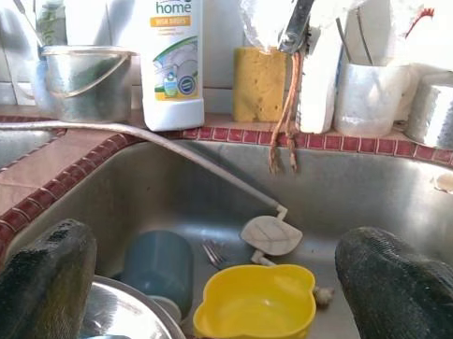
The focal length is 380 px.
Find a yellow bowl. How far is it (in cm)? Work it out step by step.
Location: (260, 307)
Endpoints: (204, 292), (313, 314)
Size in the image = √((313 − 204)² + (314 − 292)²) = 111 px
True size ≈ 10.6 cm
Distance = focal length × true size ÷ size in the image = 380 × 10.6 ÷ 111 = 36.3 cm
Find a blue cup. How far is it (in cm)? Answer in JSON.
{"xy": [158, 263], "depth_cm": 40.3}
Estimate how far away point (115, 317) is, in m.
0.185
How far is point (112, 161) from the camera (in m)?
0.456
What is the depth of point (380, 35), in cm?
39.6
